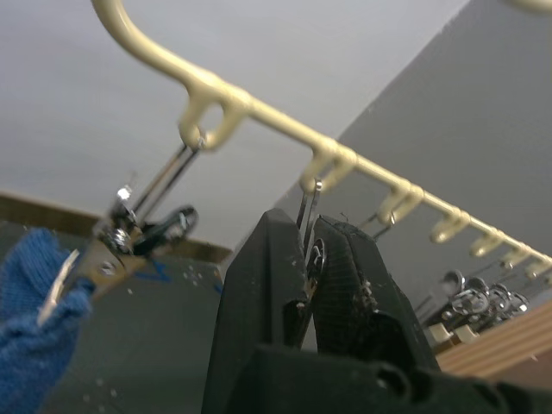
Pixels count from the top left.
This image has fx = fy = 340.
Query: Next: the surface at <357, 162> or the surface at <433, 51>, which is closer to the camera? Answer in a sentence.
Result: In the comparison between the surface at <357, 162> and the surface at <433, 51>, the closer to the camera is the surface at <357, 162>.
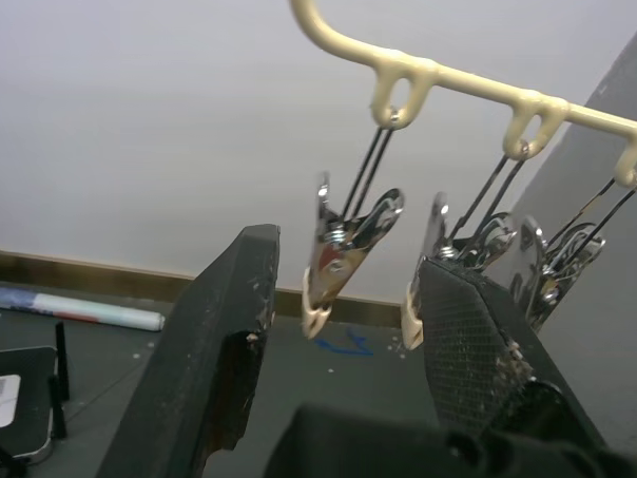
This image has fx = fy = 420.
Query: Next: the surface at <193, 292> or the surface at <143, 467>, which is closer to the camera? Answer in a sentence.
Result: In the comparison between the surface at <193, 292> and the surface at <143, 467>, the closer to the camera is the surface at <143, 467>.
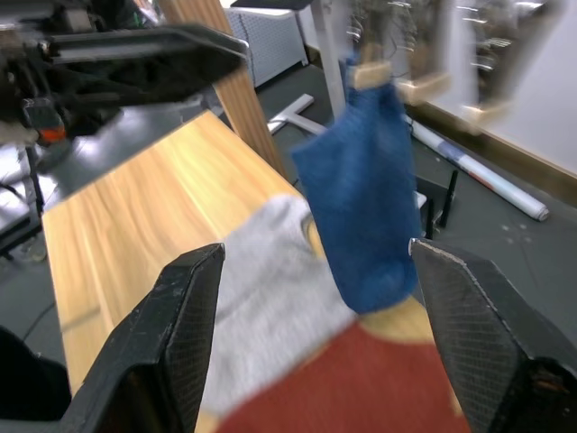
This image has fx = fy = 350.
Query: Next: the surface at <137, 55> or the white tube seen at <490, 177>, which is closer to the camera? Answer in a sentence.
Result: In the comparison between the surface at <137, 55> and the white tube seen at <490, 177>, the closer to the camera is the surface at <137, 55>.
